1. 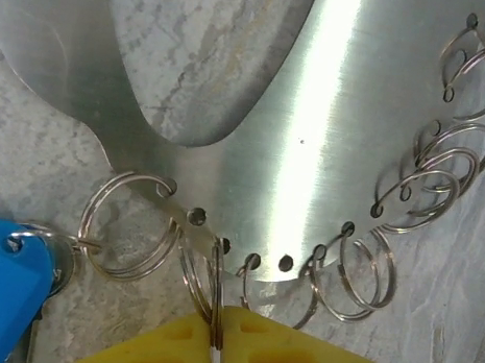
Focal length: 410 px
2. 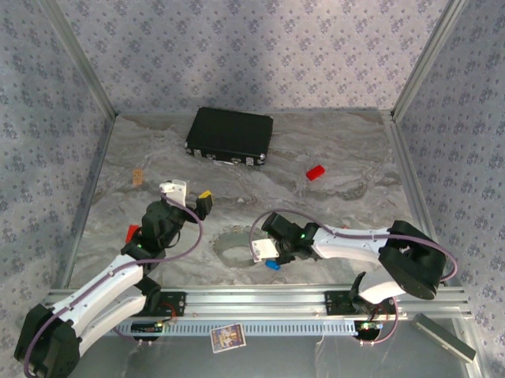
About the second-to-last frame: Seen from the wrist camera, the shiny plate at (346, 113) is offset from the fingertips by 1.3 inches to the right.
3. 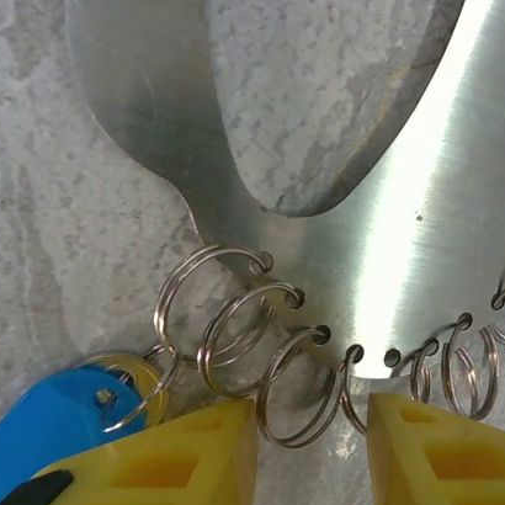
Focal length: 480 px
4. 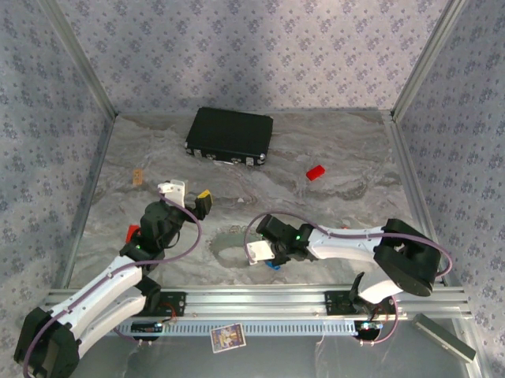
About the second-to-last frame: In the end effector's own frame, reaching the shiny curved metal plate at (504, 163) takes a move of 1.7 inches to the right, 1.6 inches up and 1.3 inches forward.
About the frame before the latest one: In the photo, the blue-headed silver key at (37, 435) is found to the left of the gripper.
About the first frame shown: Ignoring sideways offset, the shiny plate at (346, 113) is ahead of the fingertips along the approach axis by 1.2 inches.
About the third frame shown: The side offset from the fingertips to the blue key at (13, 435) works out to 1.9 inches to the left.
